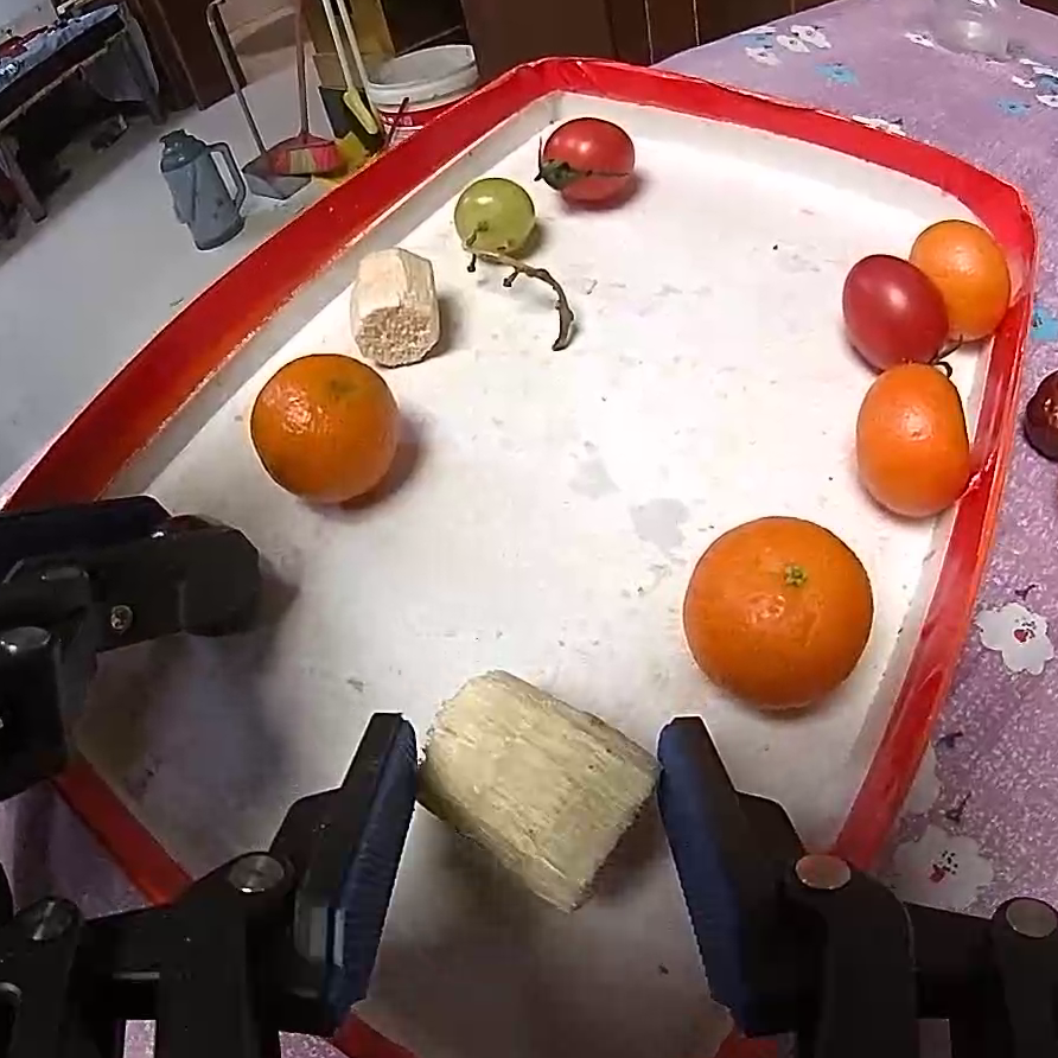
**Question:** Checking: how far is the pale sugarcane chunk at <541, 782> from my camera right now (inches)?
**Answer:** 4.3

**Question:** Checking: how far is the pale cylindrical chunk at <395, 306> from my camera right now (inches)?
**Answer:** 7.3

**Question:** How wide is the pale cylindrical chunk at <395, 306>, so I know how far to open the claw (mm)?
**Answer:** 24

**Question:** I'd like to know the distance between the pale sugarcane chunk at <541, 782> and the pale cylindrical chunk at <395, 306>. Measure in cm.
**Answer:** 13.1

